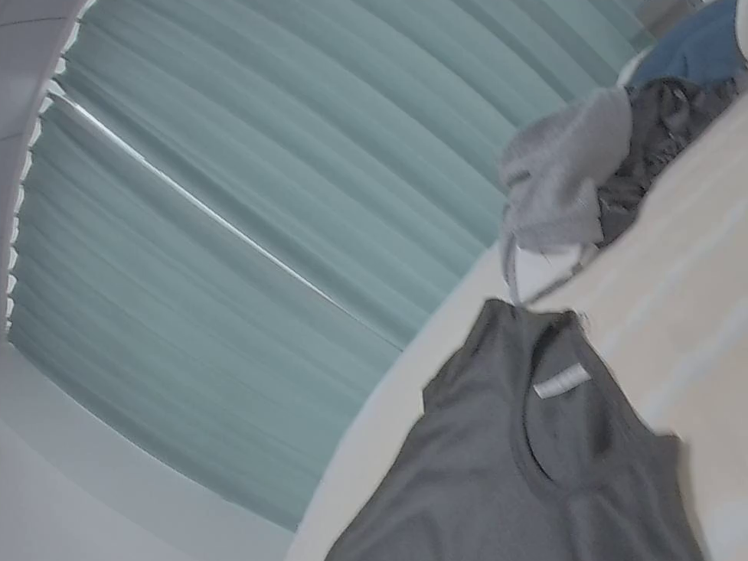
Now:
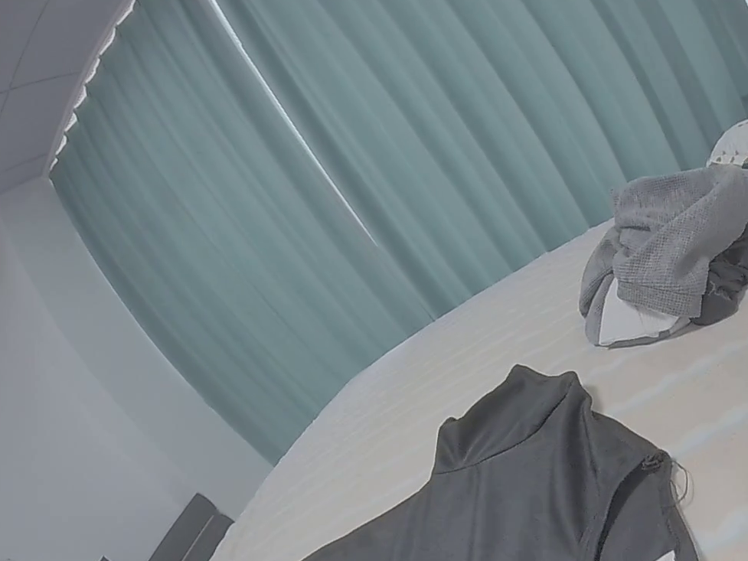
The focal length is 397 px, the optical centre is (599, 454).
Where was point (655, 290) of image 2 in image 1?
[548, 226]
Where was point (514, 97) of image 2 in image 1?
[409, 115]
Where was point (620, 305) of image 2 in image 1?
[526, 257]
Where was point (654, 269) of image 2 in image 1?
[541, 207]
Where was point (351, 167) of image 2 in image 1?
[280, 233]
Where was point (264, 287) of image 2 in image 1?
[239, 373]
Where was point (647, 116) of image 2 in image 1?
[543, 89]
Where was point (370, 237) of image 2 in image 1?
[321, 292]
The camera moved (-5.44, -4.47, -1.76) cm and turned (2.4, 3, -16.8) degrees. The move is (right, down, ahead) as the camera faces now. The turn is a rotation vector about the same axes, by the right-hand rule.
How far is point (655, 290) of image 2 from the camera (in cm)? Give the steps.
Same point in image 1: (548, 226)
Lens distortion: too large to triangulate
Depth by eye ≈ 34.2 cm
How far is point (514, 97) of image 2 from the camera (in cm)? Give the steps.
Same point in image 1: (409, 115)
Lens distortion: too large to triangulate
Depth by eye ≈ 109.4 cm
